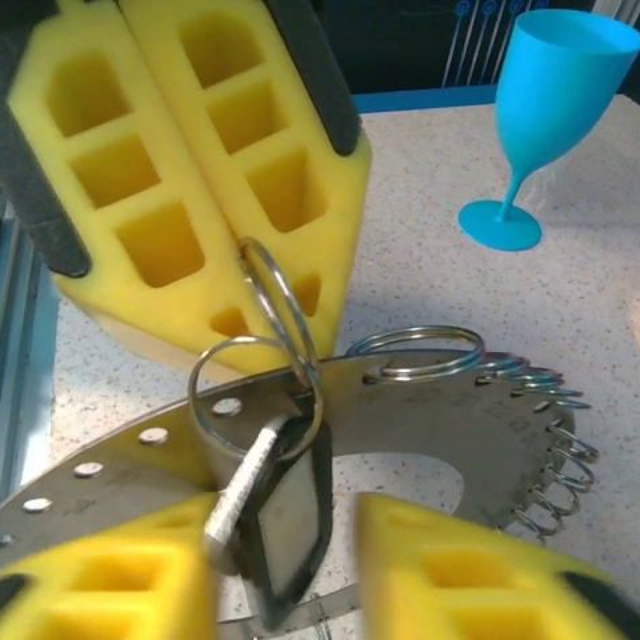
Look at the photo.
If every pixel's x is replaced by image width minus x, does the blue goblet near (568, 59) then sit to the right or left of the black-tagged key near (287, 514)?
left
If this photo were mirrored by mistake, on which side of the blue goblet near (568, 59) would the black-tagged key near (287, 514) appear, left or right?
right
